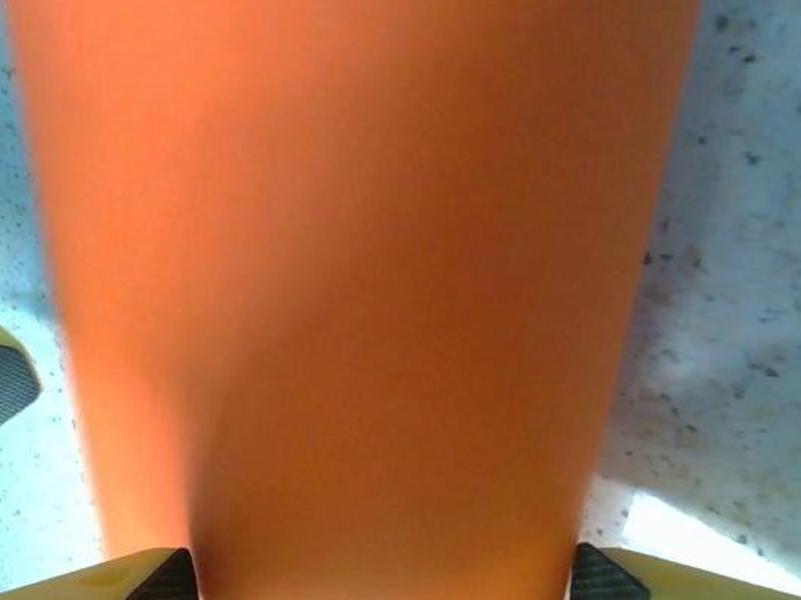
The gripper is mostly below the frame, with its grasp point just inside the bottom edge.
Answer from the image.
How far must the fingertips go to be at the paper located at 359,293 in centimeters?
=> 4.8 cm
